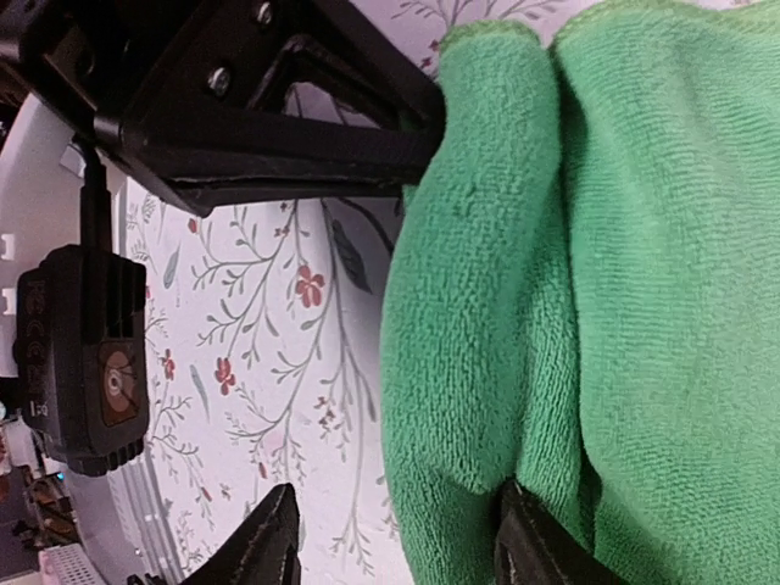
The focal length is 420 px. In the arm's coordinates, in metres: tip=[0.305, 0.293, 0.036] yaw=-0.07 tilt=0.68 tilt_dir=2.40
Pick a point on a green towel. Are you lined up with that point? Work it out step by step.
Green towel: at (580, 323)
Going straight down, the gripper lands at: (452, 454)
Gap right in the picture ≈ 0.039 m
Gap up in the picture ≈ 0.044 m
Picture right, in the arm's axes = (cos(yaw), sin(yaw)) = (cos(-0.07), sin(-0.07)) = (0.998, -0.070)
Picture up, in the arm's axes = (-sin(yaw), cos(yaw)) = (0.070, 0.998)
Move = gap right · picture right + gap up · picture up = 0.039 · (0.998, -0.070) + 0.044 · (0.070, 0.998) = (0.042, 0.041) m
New position = tip + move = (0.305, 0.293) + (0.042, 0.041) = (0.347, 0.334) m
Length of the move = √(0.042² + 0.041²) = 0.059 m
Lined up (within 0.02 m)? 0.059 ≥ 0.02, so no
